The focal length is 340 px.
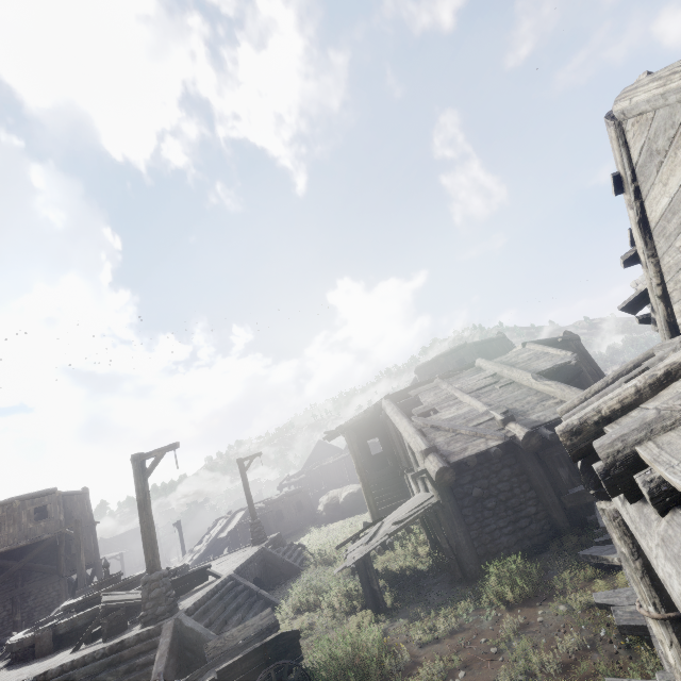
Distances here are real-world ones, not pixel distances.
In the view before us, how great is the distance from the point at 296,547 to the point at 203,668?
1324cm

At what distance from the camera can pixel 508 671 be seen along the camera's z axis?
5.00m

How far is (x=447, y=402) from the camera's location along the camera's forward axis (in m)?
13.0

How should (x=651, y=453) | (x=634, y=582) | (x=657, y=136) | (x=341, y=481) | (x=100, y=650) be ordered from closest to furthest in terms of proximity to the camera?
(x=651, y=453) → (x=634, y=582) → (x=657, y=136) → (x=100, y=650) → (x=341, y=481)

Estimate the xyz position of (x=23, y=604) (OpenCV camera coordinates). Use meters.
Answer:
(-21.05, 17.58, 22.64)

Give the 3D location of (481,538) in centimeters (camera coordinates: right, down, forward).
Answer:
(373, 525, 900)

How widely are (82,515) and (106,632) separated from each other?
22.6 metres

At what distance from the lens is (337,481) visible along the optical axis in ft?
133

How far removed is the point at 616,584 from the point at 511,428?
4159 mm

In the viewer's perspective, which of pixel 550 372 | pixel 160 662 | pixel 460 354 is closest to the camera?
pixel 160 662

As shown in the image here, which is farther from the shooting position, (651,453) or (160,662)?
(160,662)

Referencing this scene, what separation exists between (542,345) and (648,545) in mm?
14613

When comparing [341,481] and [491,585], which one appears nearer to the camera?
[491,585]

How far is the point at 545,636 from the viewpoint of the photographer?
5539mm

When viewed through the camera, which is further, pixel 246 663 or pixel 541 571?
pixel 541 571

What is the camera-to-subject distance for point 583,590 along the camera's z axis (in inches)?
251

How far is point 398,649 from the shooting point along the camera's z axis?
263 inches

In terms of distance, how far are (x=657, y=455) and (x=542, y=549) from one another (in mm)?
8802

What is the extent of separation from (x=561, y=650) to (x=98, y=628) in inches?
521

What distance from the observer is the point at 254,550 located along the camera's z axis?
1605cm

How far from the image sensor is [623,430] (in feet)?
8.11

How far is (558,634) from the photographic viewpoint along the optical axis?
18.0 feet

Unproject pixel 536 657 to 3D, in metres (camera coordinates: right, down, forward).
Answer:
(2.93, 4.73, 5.09)
